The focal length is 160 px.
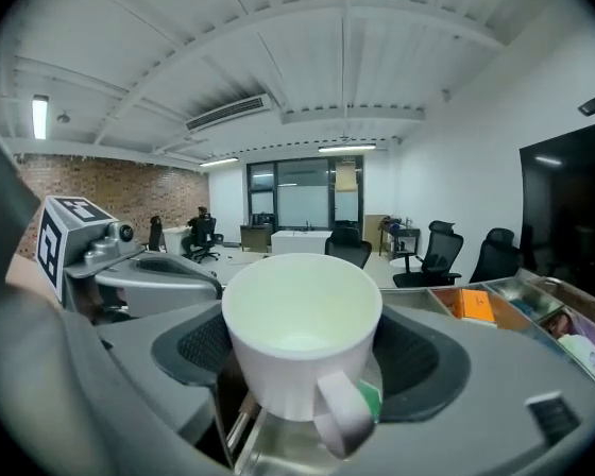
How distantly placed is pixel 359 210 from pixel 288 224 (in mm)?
2078

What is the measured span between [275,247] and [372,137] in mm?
3546

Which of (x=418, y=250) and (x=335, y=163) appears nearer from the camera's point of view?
(x=418, y=250)

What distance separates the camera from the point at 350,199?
4135 millimetres

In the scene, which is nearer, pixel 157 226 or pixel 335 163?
pixel 157 226

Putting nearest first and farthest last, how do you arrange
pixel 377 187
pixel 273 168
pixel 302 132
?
pixel 302 132 → pixel 377 187 → pixel 273 168

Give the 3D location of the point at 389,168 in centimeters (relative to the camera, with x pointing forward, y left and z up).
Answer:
(335.6, -223.8, 167.8)

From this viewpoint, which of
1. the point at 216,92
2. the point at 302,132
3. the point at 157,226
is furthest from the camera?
the point at 302,132

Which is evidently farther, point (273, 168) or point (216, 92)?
point (273, 168)

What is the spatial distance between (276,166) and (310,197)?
55.02 inches

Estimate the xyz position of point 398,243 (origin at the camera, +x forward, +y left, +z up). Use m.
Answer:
(2.858, -2.006, -0.140)

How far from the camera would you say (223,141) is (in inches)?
130.67

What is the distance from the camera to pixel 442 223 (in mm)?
1419

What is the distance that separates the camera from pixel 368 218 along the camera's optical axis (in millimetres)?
3729

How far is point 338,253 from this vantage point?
5.320ft

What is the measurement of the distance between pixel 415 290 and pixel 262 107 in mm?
2367

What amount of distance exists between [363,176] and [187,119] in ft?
13.297

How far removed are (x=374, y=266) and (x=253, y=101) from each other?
3.496m

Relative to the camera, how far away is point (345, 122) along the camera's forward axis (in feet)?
8.076

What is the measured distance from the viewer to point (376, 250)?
147.84 inches

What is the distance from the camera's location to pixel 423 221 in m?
2.335

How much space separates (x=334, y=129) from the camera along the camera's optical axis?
2.924m

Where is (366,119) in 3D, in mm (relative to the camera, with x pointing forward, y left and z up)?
(2109, -1117, 1937)
